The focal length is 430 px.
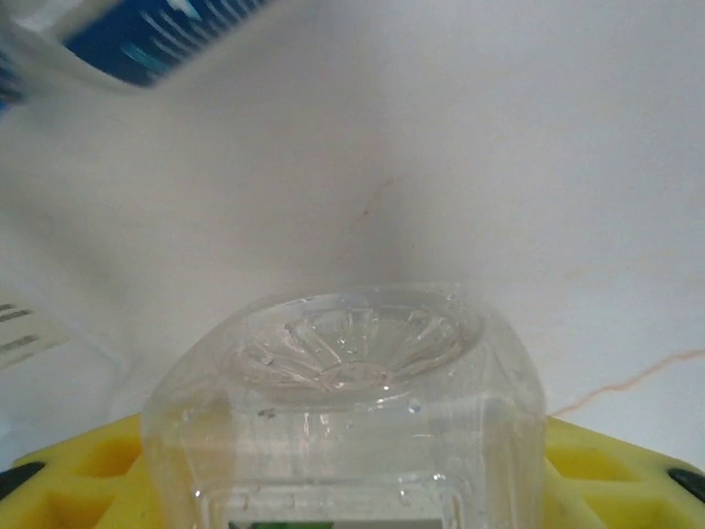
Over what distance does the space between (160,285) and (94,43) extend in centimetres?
7.6

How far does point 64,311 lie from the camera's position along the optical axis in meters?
0.15

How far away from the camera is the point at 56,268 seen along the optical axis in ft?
0.49

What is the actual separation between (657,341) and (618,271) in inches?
1.04

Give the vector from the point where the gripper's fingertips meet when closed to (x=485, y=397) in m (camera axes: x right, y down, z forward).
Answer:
(0.041, 0.008, 0.042)

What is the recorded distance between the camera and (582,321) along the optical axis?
0.14 metres

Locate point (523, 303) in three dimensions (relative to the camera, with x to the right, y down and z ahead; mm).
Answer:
(56, 13, 139)

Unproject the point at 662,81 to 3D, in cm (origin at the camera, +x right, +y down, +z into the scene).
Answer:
(9.3, -5.5, 12.8)

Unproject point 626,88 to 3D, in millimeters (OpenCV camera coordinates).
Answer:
(83, -53, 129)

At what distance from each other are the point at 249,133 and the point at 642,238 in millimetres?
128

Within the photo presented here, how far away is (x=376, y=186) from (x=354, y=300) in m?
0.04

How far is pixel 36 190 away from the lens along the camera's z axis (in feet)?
0.48

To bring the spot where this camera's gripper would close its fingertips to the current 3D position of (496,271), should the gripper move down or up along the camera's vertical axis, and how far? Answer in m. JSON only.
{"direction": "up", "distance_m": 0.031}

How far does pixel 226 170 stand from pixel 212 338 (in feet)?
0.19

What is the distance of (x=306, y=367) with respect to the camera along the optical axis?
14.0cm

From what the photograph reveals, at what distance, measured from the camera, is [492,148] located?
0.437 feet

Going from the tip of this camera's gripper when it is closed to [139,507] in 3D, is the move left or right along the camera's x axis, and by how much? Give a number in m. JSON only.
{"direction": "left", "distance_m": 0.029}

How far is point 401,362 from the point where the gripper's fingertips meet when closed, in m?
0.05

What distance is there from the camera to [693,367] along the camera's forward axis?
0.454 ft

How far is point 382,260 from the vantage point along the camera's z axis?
0.460 ft

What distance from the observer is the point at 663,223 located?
0.436 ft

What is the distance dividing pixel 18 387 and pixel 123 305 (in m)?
0.05
